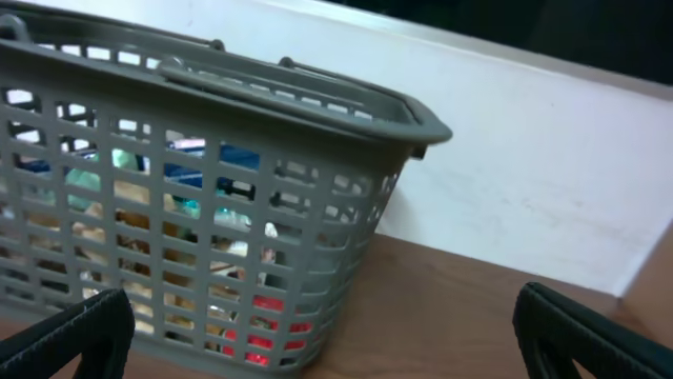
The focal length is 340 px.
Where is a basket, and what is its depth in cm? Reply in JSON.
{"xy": [202, 164], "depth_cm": 21.7}
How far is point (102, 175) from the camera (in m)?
0.228
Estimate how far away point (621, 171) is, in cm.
56.6
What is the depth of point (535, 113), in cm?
55.1
